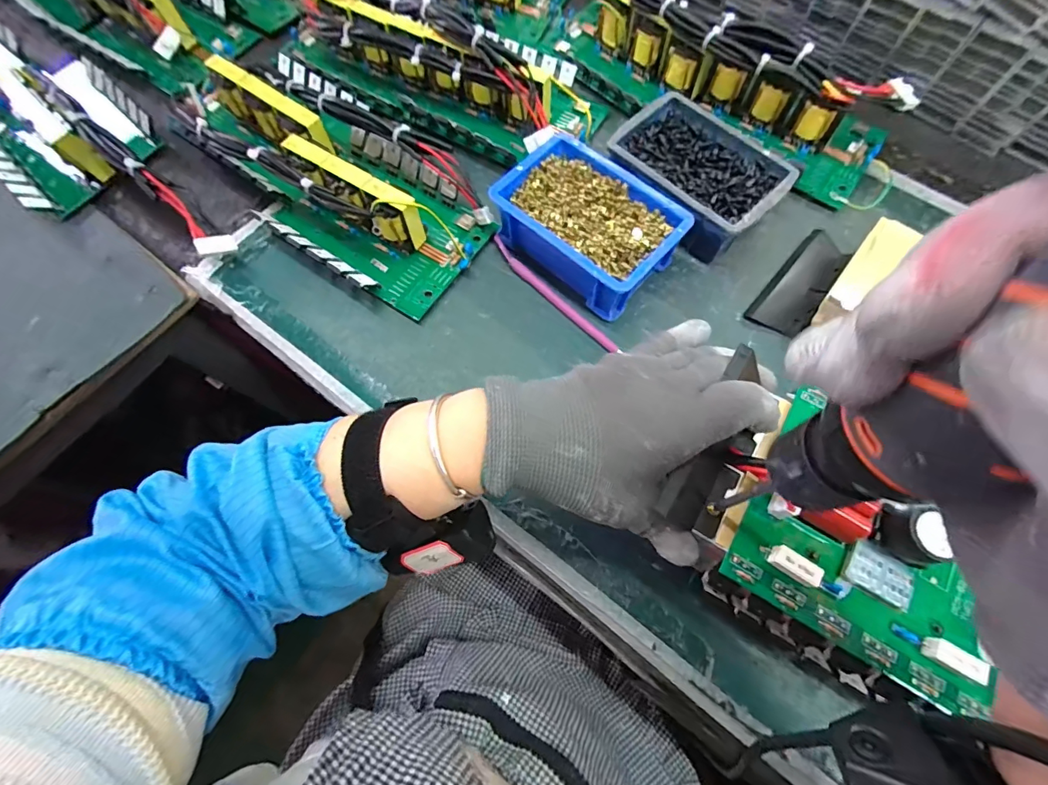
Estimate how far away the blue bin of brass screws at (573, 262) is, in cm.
38.9
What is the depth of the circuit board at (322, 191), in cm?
41.9
